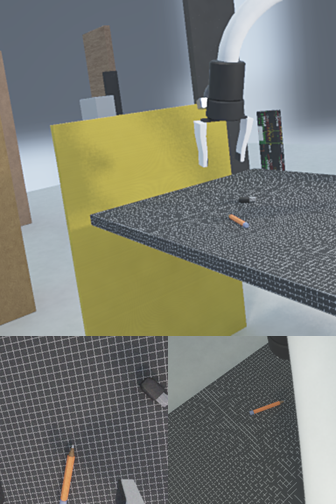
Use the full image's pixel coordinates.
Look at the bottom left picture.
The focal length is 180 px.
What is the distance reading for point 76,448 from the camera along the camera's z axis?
248 mm

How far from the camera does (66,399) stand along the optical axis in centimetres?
23.5

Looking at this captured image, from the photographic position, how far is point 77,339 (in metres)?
0.220

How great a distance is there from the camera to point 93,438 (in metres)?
0.244

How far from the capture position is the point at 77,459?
25.1 centimetres

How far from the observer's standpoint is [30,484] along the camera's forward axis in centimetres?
26.2
